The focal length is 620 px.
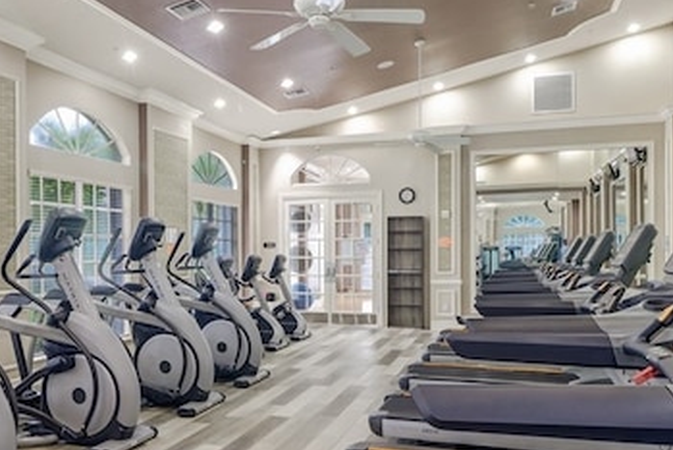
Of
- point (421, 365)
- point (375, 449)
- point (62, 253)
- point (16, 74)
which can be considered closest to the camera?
point (375, 449)

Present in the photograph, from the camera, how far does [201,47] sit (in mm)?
6653

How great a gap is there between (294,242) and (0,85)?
238 inches

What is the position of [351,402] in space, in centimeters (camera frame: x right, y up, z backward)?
(11, -142, -491)

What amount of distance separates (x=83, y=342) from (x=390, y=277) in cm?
733

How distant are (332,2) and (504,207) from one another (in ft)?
53.5

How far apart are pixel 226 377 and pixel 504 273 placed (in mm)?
6163

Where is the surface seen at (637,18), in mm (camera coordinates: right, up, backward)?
(3741, 2561, -8522)

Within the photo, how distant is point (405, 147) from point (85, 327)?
7.59m

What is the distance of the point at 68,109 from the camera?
6648 mm

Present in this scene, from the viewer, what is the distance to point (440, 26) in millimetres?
7476

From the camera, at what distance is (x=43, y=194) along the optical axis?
619 centimetres

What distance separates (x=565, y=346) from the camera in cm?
258

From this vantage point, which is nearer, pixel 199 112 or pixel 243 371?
pixel 243 371

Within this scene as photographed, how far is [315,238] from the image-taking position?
35.1ft

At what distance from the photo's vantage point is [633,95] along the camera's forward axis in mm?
9268

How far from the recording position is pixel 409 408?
11.9ft

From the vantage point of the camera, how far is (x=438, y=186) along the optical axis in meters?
10.1

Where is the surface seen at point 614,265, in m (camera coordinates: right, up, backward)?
(2.09, -0.33, -4.96)

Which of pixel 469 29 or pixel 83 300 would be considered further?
pixel 469 29

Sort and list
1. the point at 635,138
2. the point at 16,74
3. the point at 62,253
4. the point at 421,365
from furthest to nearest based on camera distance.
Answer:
1. the point at 635,138
2. the point at 16,74
3. the point at 421,365
4. the point at 62,253

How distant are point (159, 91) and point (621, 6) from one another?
5634mm
